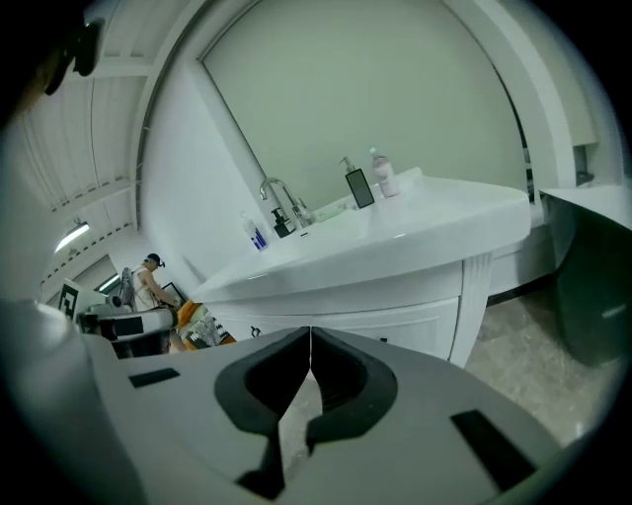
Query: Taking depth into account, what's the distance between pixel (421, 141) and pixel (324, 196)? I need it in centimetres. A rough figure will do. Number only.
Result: 59
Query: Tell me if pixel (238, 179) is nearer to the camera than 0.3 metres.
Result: no
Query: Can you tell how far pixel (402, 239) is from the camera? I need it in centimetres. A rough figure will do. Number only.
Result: 14
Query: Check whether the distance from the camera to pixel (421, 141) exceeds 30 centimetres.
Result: yes
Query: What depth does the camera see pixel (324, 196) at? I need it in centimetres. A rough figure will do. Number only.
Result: 83
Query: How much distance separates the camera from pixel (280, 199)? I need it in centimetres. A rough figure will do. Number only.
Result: 93
